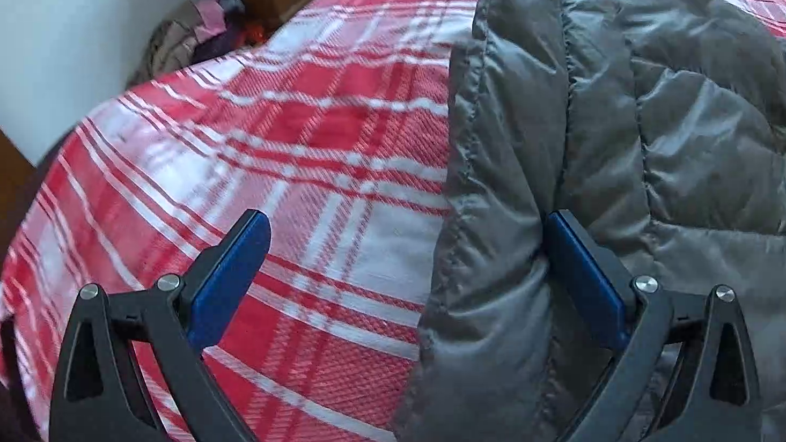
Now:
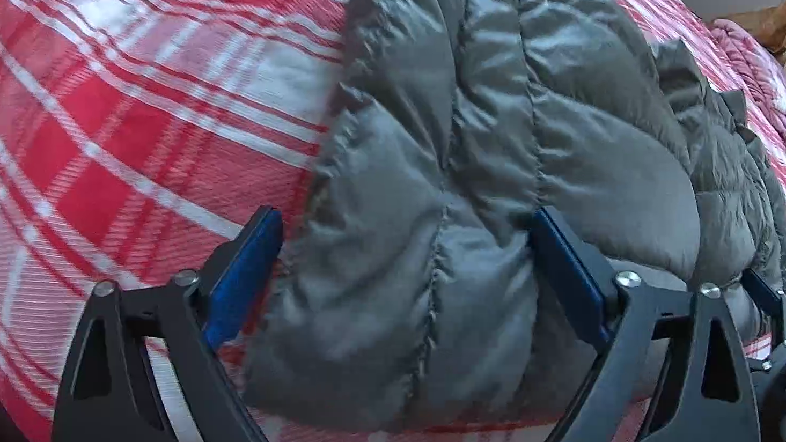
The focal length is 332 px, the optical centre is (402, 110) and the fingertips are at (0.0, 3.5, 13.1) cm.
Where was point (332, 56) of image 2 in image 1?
[446, 208]
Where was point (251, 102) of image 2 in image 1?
[362, 290]
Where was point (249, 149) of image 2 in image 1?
[368, 350]
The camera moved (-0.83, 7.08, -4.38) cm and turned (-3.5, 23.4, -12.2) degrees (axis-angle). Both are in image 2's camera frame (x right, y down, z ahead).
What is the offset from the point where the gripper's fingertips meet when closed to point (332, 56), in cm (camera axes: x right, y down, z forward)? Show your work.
Match in image 1: (446, 208)
Lens distortion: small
With the camera's turn undone = (446, 208) rotated by (3.5, -23.4, 12.2) degrees = (289, 182)
Parallax in y = 182 - 56 = 126 px
Pixels from centre = 182 - 110 = 72 px
Depth = (focal length × move down - pixels from centre × move ahead) / parallax = (332 × 7.08 - 72 × (-4.38)) / 126 = (2350.56 - (-315.36)) / 126 = 2665.92 / 126 = 21.2 cm
Right of the camera ≈ -4.6 cm
Down from the camera ≈ -3.5 cm
From the fingertips = (right, down, depth) - fingertips = (-4.6, -3.5, 21.2) - (0.0, 3.5, 13.1) = (-4.6, -7.0, 8.1) cm
Between the fingers? no
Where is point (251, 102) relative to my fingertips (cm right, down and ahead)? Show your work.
Match in image 1: (362, 290)
Lens distortion: too large to triangulate
Estimated depth ≈ 16.7 cm
Right of the camera ≈ -8.2 cm
Down from the camera ≈ -0.4 cm
From the fingertips = (right, down, depth) - fingertips = (-8.2, -0.4, 16.7) - (0.0, 3.5, 13.1) = (-8.2, -3.9, 3.6) cm
Between the fingers? no
